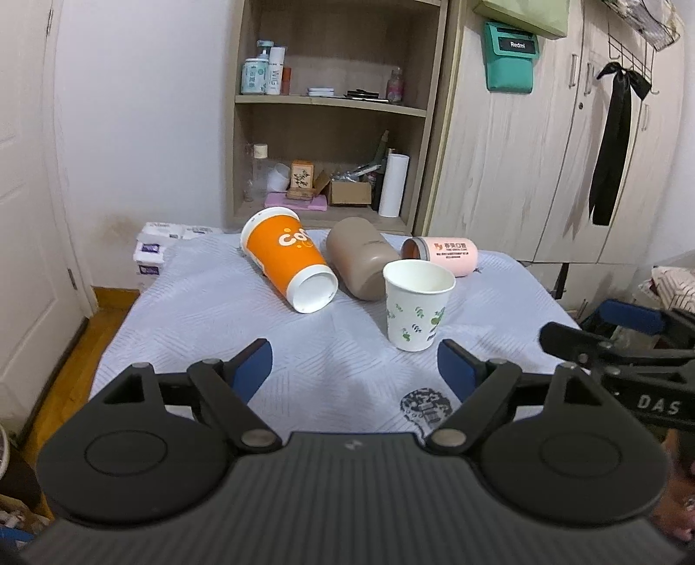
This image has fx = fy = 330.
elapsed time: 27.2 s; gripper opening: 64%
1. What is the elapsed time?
27.2 s
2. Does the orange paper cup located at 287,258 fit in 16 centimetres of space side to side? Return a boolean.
true
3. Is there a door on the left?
Yes, a white one.
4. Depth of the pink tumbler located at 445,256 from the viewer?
44.0 centimetres
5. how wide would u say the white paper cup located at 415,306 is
6.0 centimetres
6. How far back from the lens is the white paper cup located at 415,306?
29.8 centimetres
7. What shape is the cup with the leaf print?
It is a round cup that tapers towards its base.
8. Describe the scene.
A black gripper faces a surface covered with a pale cloth, where several cups and cup-like containers are standing or lying. Behind it are open shelves holding bottles and small boxes, next to tall light-colored cabinets. A white door is on the left.
